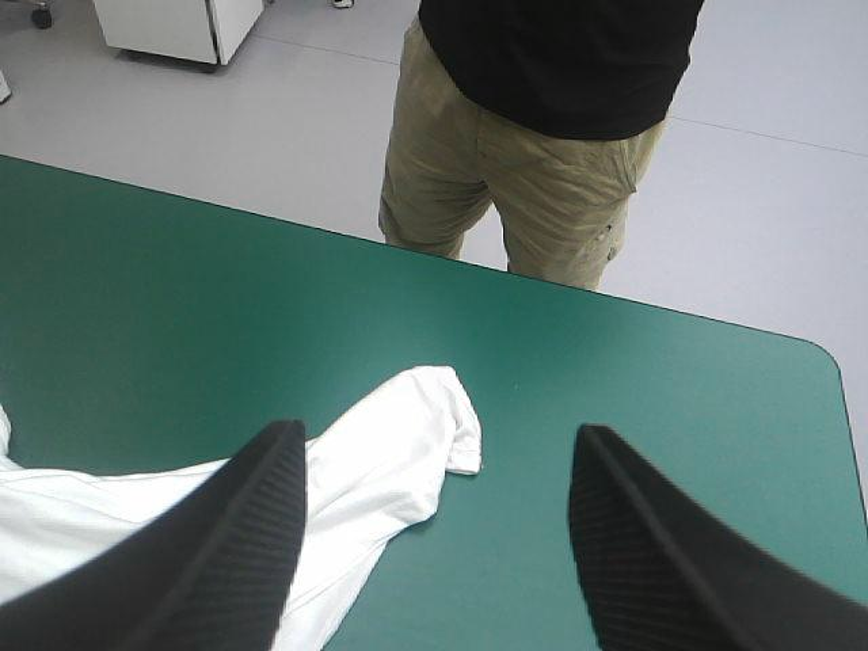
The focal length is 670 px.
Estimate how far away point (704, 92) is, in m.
2.336
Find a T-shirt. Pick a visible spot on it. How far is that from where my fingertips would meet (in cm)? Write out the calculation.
Where the fingertips would meet: pixel (439, 470), depth ≈ 12.2 cm
T-shirt: pixel (567, 68), depth ≈ 65.6 cm
Ahead = object depth - fingertip depth = 65.6 - 12.2 = 53.4 cm
Right of the fingertips ≈ 13.0 cm
Down from the fingertips ≈ -25.2 cm
Total distance = √(ahead² + right² + down²) = √(53.4² + 13.0² + (-25.2)²) = 60.5 cm
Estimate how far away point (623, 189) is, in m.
0.792
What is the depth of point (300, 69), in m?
2.400
